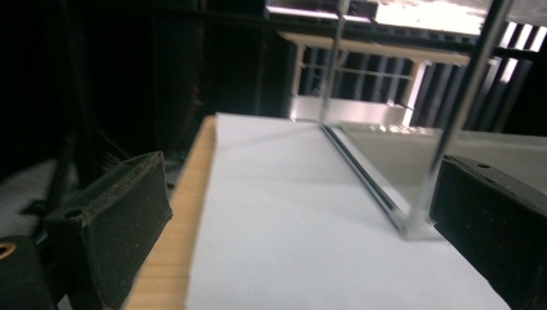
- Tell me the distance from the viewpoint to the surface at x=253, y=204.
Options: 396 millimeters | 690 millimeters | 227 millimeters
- 227 millimeters
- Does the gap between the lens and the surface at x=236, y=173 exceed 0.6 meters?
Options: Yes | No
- No
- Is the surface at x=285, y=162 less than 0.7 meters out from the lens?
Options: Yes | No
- Yes
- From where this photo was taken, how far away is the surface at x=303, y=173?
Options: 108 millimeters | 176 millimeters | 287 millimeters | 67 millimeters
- 287 millimeters
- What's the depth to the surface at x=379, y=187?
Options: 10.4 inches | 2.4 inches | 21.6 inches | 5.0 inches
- 10.4 inches
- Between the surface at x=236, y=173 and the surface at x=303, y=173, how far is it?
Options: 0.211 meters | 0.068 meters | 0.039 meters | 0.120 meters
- 0.068 meters
